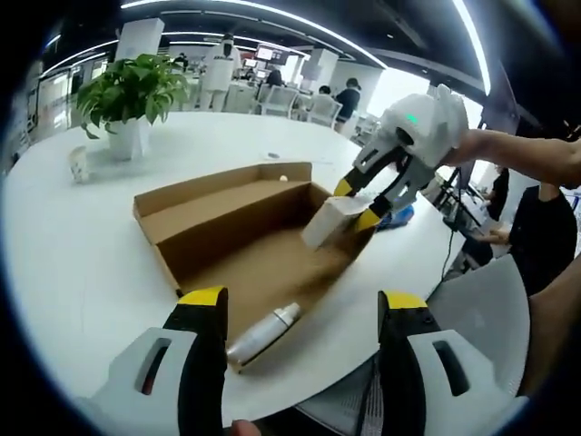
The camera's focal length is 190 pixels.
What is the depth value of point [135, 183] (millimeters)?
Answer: 326 millimeters
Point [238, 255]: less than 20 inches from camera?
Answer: yep
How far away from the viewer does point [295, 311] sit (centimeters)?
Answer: 22.6 centimeters
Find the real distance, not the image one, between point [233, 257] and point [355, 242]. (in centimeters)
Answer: 21.4 centimeters
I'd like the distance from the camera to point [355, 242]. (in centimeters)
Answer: 34.1 centimeters
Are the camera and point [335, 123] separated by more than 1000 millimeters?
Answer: yep
